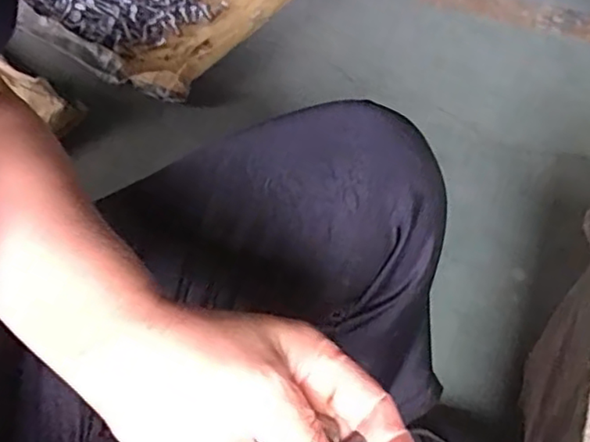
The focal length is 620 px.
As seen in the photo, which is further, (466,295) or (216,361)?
(466,295)

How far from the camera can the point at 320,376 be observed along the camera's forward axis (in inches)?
10.50

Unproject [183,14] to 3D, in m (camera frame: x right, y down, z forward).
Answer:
(-0.210, -0.391, 1.150)

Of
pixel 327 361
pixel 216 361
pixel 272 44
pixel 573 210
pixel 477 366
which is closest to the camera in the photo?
pixel 216 361

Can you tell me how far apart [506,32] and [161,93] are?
66.7 cm

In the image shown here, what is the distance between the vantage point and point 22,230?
0.939 ft

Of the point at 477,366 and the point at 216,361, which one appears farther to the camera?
the point at 477,366

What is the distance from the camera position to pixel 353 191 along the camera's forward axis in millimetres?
362

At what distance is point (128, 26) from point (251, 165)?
33.23 inches

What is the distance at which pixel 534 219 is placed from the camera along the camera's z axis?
88.9 centimetres

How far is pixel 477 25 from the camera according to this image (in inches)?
46.14

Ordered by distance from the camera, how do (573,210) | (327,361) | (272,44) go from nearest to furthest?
(327,361) → (573,210) → (272,44)

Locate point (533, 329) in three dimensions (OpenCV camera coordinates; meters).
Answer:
(0.289, 0.129, 0.760)

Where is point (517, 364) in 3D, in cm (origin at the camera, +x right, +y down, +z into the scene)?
(26.0, 16.4, 73.7)

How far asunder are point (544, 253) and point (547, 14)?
0.596m

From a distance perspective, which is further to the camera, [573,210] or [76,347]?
[573,210]

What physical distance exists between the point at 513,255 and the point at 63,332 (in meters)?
0.690

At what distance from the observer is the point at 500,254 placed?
84.3 centimetres

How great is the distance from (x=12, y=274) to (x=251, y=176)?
14.9 centimetres

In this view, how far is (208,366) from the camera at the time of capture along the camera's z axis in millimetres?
241

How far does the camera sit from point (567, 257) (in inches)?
32.85

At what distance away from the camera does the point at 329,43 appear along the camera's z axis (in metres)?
1.117

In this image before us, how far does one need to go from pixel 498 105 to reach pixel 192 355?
2.992 ft
